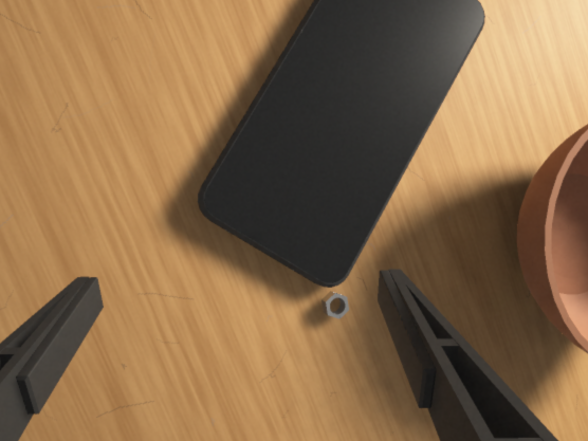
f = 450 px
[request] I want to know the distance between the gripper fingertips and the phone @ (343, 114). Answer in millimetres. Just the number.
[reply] 101
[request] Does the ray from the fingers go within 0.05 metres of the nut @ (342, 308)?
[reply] no
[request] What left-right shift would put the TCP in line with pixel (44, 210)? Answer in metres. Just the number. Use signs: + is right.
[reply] -0.07
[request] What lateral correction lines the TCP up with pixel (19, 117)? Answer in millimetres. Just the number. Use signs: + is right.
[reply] -82
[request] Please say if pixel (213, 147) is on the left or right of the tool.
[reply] left
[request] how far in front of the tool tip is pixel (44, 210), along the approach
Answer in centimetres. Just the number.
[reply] 5
